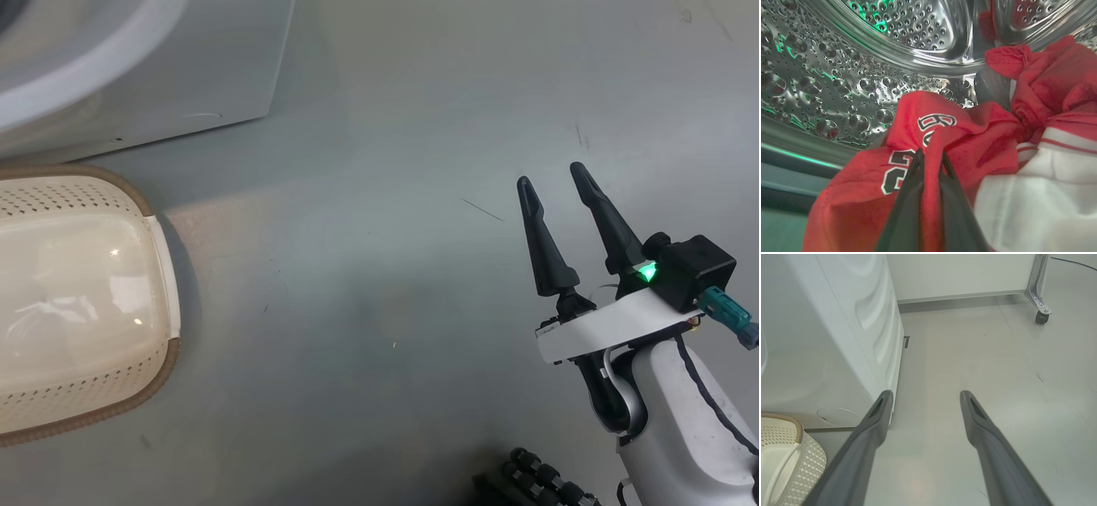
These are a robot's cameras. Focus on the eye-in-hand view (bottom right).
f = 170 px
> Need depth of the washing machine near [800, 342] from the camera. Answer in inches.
9.9 in.
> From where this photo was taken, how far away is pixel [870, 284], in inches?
16.6 in.
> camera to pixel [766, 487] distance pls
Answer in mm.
396 mm.
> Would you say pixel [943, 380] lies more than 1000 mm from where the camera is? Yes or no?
No.
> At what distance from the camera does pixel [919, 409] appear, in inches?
21.5 in.
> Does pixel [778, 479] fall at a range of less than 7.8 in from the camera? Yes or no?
No.
